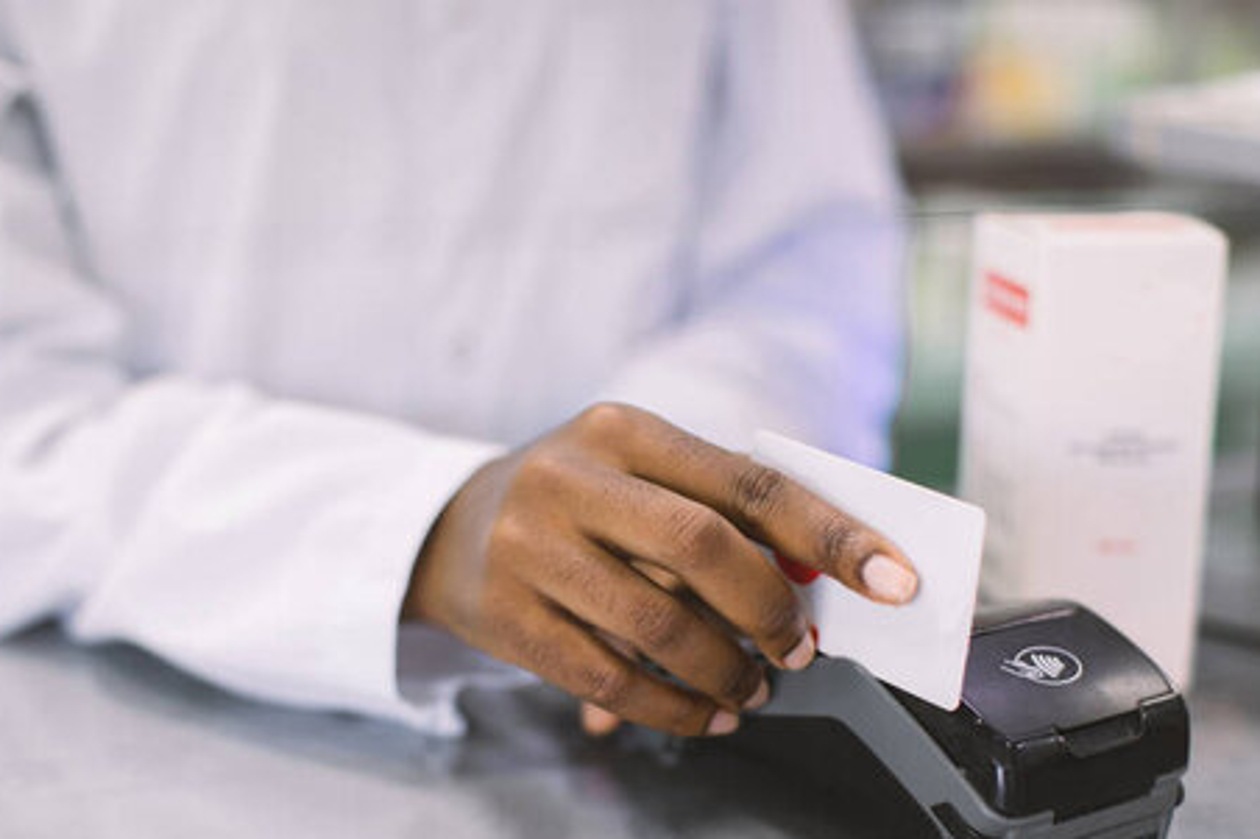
Input: In this picture, how far from the camera is the white credit card at (x=935, y=558)? Roughly is fine.
Output: 26 in.
Input: Determine whether the card reader terminal is positioned farther from the camera than the white box at (x=1096, y=413).
Output: No.
Input: Range to pixel (x=85, y=514)? Roughly is fine.
Output: 33 in.
Input: How much distance lies between the white credit card at (x=935, y=558) and the card reader terminal at (x=999, y=759), point to point? Roughly is fine.
Output: 2 in.
Input: So how far is pixel (x=15, y=519) from the white box at (x=1096, y=413)? Roughly is fine.
Output: 14 in.
Input: Tell me how far into the scene pixel (x=168, y=413) sits, measured from the camera. Roughly is fine.
Output: 33 in.
